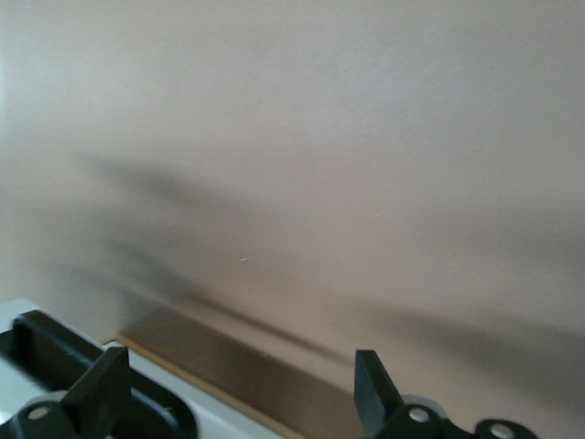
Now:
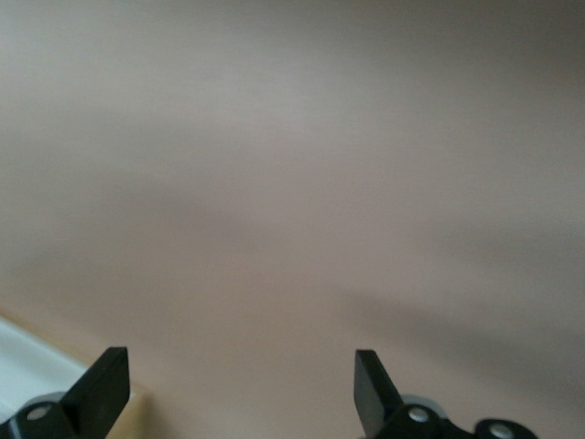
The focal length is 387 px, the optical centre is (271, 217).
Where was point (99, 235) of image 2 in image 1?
[319, 247]
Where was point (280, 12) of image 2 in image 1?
out of view
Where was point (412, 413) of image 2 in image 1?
on the gripper
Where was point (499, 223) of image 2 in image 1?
out of view
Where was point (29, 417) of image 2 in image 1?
on the gripper
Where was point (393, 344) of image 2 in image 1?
out of view
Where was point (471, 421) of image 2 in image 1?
on the gripper
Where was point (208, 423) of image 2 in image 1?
out of view
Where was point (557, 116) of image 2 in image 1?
out of view
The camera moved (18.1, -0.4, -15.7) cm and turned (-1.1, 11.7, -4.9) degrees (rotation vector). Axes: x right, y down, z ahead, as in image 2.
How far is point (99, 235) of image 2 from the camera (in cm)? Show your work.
Same point in image 1: (319, 247)
Lens distortion: small
Corrected for the turn = (319, 247) rotated by (1.1, -11.7, 4.9) degrees = (237, 240)
Shift in x = 237 − 99 = 138 px
Pixels from centre = 237 − 271 = -34 px
Depth = (focal length × move right − pixels from centre × move ahead) / shift = (387 × 18.1 − (-34) × (-15.7)) / 138 = (7004.7 − 533.8) / 138 = 6470.9 / 138 = 46.9 cm
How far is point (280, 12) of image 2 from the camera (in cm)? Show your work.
Same point in image 1: out of view, so can't triangulate
Estimated depth ≈ 35.5 cm
